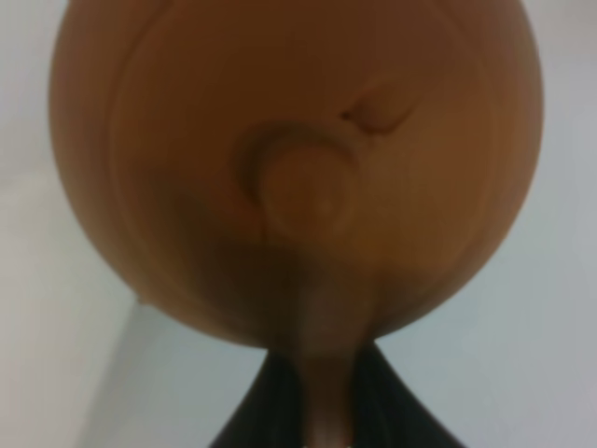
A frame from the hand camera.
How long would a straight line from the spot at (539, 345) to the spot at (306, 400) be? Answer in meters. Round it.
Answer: Just about 0.19m.
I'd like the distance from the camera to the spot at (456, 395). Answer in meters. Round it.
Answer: It's roughly 0.28m from the lens.
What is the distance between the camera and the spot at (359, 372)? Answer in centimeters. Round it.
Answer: Roughly 10cm.
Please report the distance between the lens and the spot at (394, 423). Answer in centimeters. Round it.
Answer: About 8cm from the camera.
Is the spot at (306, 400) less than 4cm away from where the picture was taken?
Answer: No.
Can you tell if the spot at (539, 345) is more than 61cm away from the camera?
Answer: No.
